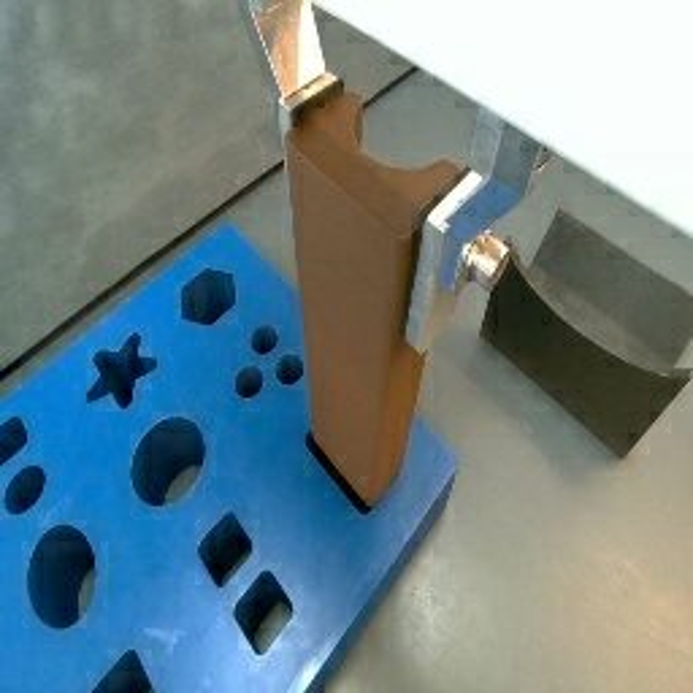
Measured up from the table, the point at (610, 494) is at 0 mm.
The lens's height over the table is 269 mm.
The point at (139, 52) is 97 mm above the table.
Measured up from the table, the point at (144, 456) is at 39 mm.
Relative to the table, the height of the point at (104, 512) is 48 mm.
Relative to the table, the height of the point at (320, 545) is 49 mm.
